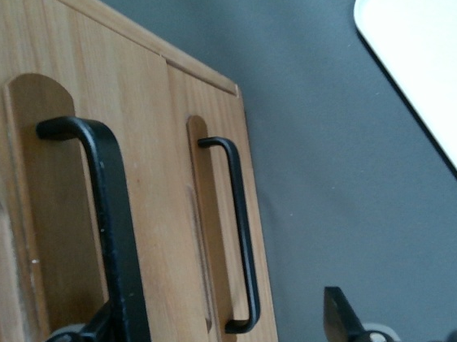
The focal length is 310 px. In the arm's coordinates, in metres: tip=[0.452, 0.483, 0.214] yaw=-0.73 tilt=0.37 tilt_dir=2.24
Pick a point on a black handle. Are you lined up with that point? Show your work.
Black handle: at (236, 326)
Where the gripper would land: (310, 215)
Error right in the picture: about -0.040 m
Error up in the picture: about -0.075 m
Picture right, in the arm's axes = (cos(yaw), sin(yaw)) = (cos(-0.73), sin(-0.73)) = (0.745, -0.667)
Picture up, in the arm's axes = (-sin(yaw), cos(yaw)) = (0.667, 0.745)
Move = error right * picture right + error up * picture up = -0.040 * (0.745, -0.667) + (-0.075) * (0.667, 0.745) = (-0.080, -0.029) m
New position = tip + move = (0.452, 0.483) + (-0.080, -0.029) = (0.372, 0.454) m
Length of the move = sqrt((-0.080)^2 + (-0.029)^2) = 0.085 m
Lined up (within 0.02 m)? 0.085 >= 0.02, so no
